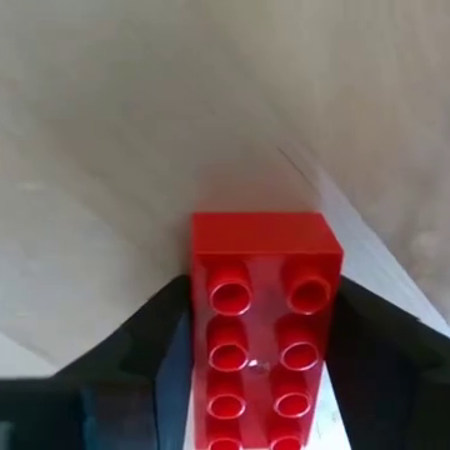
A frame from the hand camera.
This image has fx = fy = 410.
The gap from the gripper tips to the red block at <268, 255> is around 2.9 centimetres.
